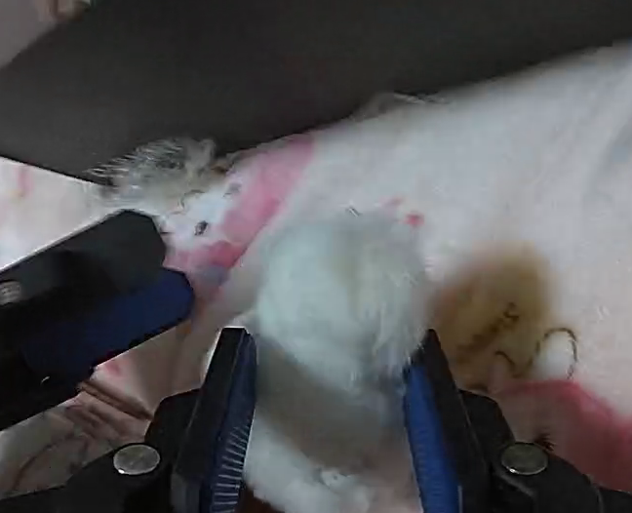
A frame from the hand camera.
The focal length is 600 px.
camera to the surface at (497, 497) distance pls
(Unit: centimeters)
Approx. 7.8 cm
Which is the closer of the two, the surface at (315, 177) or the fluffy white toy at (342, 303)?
The fluffy white toy at (342, 303)
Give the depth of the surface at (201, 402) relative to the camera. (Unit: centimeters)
Approx. 9.6 cm
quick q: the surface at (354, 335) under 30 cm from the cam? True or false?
True
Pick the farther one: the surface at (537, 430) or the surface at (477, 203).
The surface at (477, 203)
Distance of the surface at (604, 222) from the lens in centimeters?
Approx. 11.9 cm
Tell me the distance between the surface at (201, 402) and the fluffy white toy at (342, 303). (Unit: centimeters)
Approx. 3.3 cm
